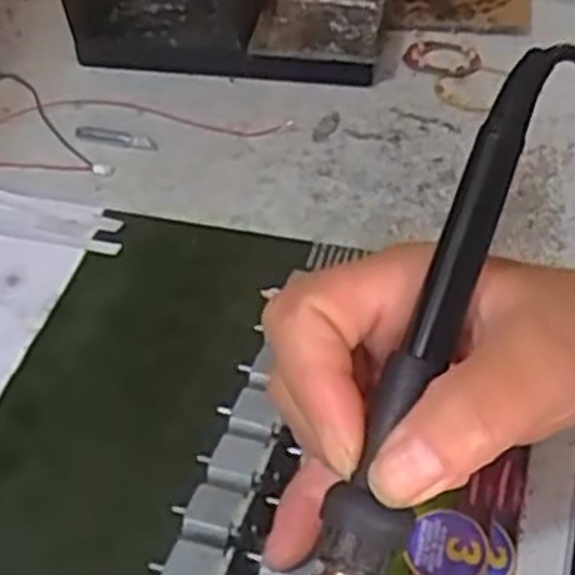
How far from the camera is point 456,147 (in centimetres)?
45.1

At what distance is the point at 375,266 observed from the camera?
251mm

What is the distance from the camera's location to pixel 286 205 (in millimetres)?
420

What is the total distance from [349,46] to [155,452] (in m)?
0.256

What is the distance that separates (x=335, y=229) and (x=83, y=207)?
11.2cm

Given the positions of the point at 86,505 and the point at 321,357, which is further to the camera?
the point at 86,505

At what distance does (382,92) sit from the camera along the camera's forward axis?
18.95 inches

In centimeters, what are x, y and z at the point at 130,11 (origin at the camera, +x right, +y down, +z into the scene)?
(-9.0, -15.8, 53.6)

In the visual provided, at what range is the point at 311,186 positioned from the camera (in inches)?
16.90

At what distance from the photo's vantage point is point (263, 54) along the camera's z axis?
480 mm

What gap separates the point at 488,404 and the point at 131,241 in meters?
0.221

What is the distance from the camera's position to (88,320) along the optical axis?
0.370 m

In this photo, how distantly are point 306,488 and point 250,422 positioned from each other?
0.042 meters

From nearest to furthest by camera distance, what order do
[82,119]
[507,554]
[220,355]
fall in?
[507,554] < [220,355] < [82,119]

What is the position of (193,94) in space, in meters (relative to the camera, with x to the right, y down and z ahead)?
(-0.048, -0.099, 0.484)

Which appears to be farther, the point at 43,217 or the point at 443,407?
the point at 43,217

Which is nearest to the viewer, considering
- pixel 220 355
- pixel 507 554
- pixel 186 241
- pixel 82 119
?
pixel 507 554

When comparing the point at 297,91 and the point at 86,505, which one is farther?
the point at 297,91

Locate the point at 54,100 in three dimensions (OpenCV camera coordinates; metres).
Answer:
(-0.118, -0.095, 0.480)

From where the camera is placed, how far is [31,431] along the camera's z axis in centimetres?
33.2

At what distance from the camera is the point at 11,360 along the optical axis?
0.358 m

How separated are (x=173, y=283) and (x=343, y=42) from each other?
184 mm

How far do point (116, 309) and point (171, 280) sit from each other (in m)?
0.025
